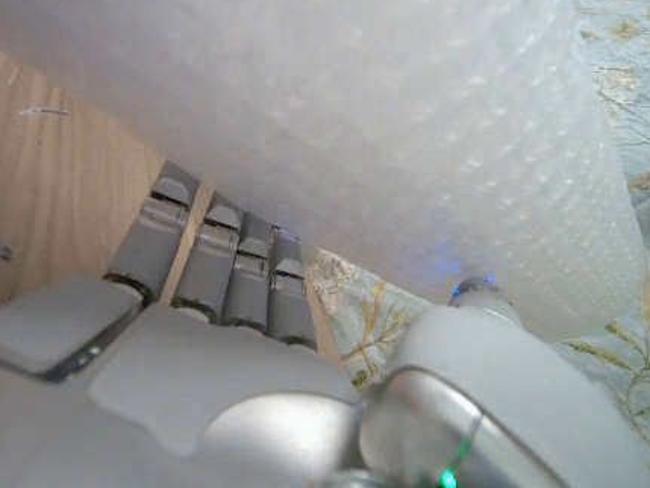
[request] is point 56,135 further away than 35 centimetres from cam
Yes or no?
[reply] No.
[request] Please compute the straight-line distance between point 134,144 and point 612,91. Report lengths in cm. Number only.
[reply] 63.8
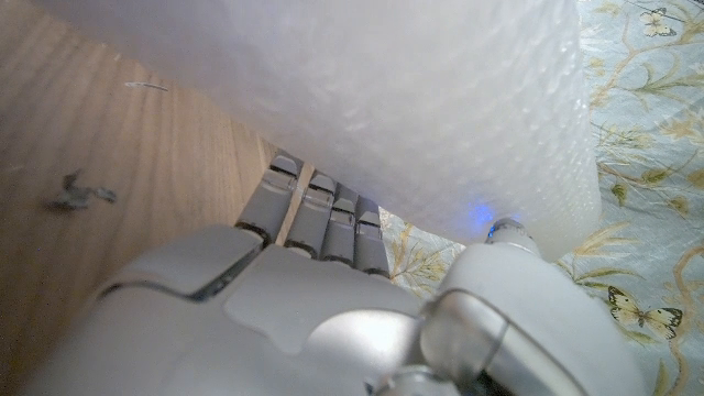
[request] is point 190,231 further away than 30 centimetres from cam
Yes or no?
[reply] No.
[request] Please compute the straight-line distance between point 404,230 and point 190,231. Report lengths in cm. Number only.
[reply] 44.9
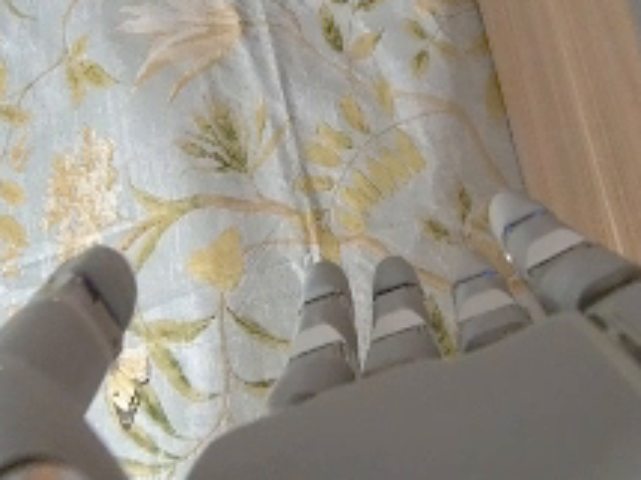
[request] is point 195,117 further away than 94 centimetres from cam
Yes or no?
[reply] No.
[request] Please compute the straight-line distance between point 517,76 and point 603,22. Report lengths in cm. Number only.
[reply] 15.6
